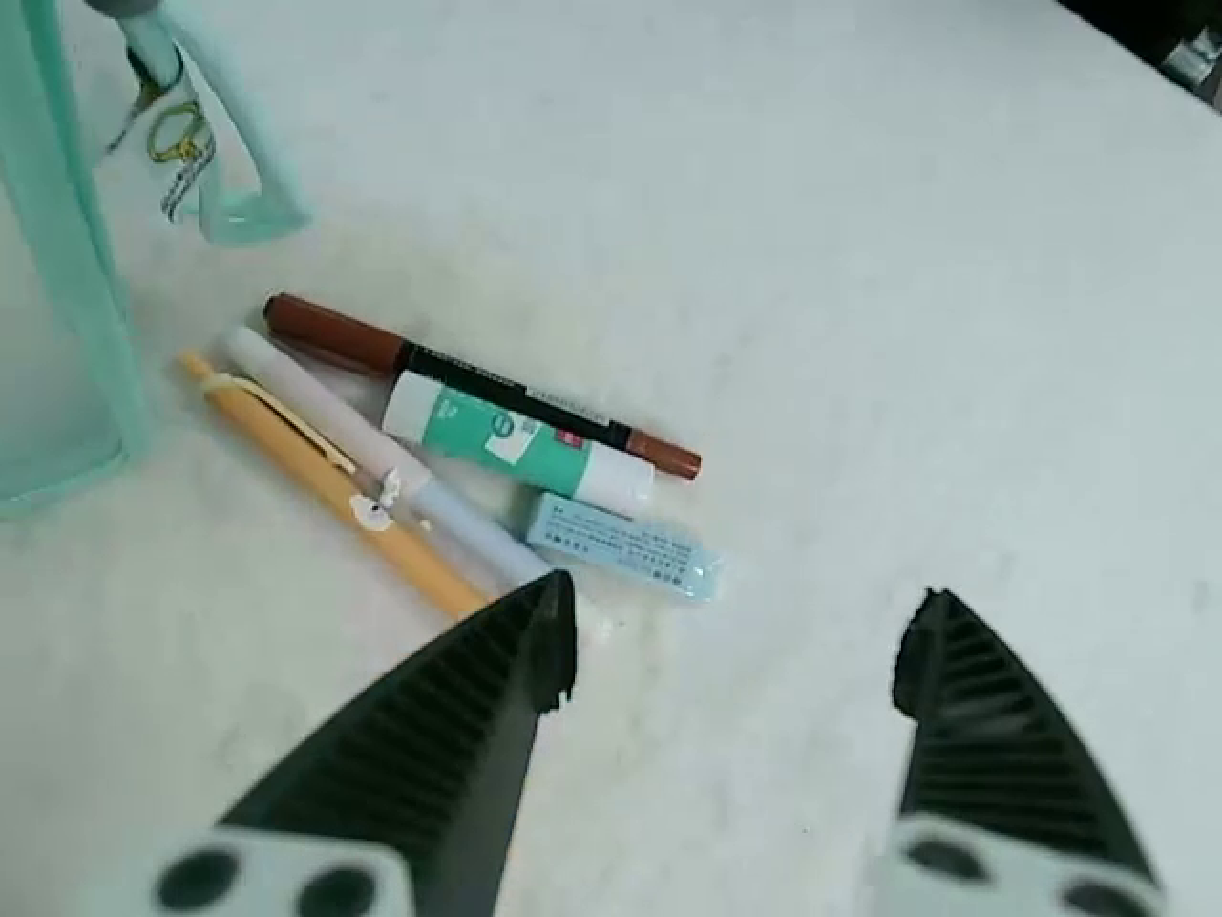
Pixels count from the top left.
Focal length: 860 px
Is the lavender pen at (411,497) sitting left or right of the pale blue eraser in the photo?
a: left
b: right
a: left

Quick one: in the image, is the pale blue eraser down or up from the brown pen at (461,373)?
a: down
b: up
a: down

In which direction, left or right, would the orange pen at (316,469) need to slide to be horizontally centred in this wrist-camera image?
a: right
b: left
a: right

From this view, does the pale blue eraser appear narrower than 30 mm?
a: No
b: Yes
b: Yes

